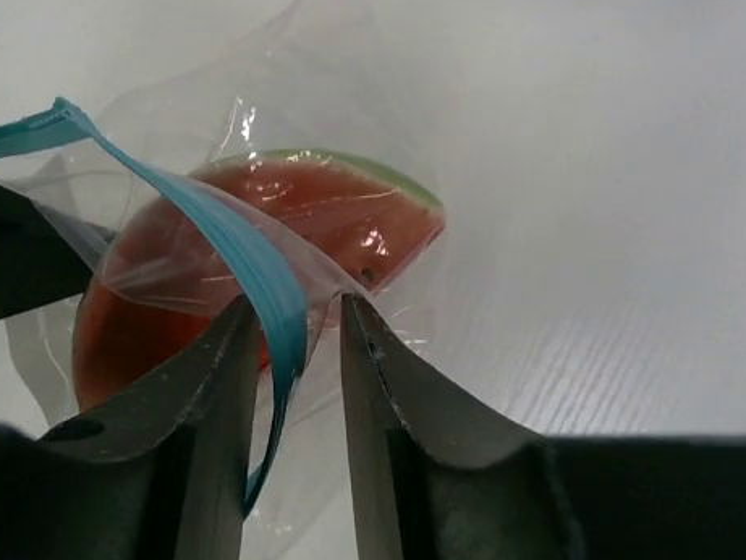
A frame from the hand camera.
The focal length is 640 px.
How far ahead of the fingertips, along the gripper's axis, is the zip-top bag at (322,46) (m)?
0.198 m.
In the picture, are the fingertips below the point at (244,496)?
No.
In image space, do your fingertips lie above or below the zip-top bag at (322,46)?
Below.
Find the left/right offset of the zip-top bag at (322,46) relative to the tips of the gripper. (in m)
Right by 0.009 m.
